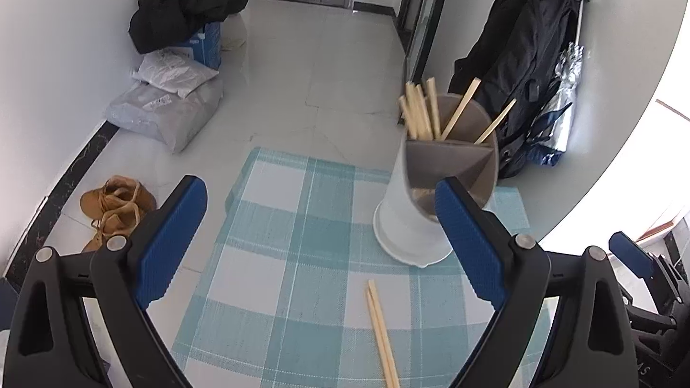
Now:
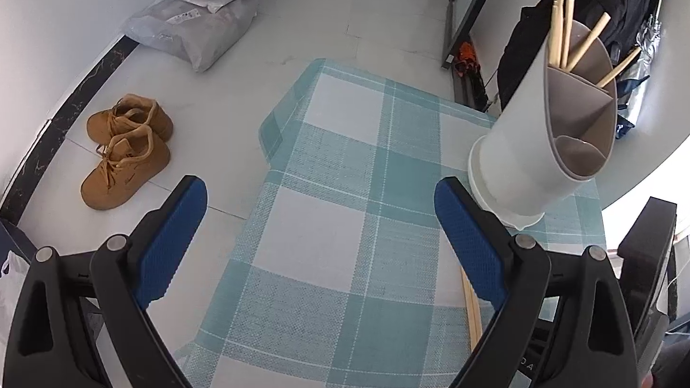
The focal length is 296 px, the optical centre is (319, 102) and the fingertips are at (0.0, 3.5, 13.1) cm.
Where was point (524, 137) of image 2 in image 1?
[397, 200]
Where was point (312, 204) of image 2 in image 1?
[247, 257]
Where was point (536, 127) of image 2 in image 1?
[402, 193]
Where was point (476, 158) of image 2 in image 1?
[377, 216]
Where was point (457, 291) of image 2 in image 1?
[364, 316]
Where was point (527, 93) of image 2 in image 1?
[397, 164]
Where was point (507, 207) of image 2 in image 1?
[404, 250]
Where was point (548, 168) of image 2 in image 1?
[419, 220]
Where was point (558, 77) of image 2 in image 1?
[425, 147]
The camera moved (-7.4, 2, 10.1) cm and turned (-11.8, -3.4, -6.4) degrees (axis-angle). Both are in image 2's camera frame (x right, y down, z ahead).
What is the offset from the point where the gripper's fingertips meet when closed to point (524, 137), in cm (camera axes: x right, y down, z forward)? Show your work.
In image 1: (397, 200)
Lens distortion: too large to triangulate
Depth ≈ 19.1 cm
Right of the camera ≈ 16.1 cm
Down from the camera ≈ 2.8 cm
Offset = (right, down, depth) - fingertips = (16.1, 2.8, 19.1) - (0.0, 3.5, 13.1) = (16.1, -0.7, 6.0) cm
Would closing now pinch that exact spot? no
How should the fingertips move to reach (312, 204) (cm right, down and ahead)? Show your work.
In image 1: (247, 257)
Lens distortion: too large to triangulate
Depth ≈ 23.0 cm
Right of the camera ≈ -0.5 cm
Down from the camera ≈ 8.3 cm
Offset = (right, down, depth) - fingertips = (-0.5, 8.3, 23.0) - (0.0, 3.5, 13.1) = (-0.5, 4.8, 9.9) cm
Would closing now pinch that exact spot? no
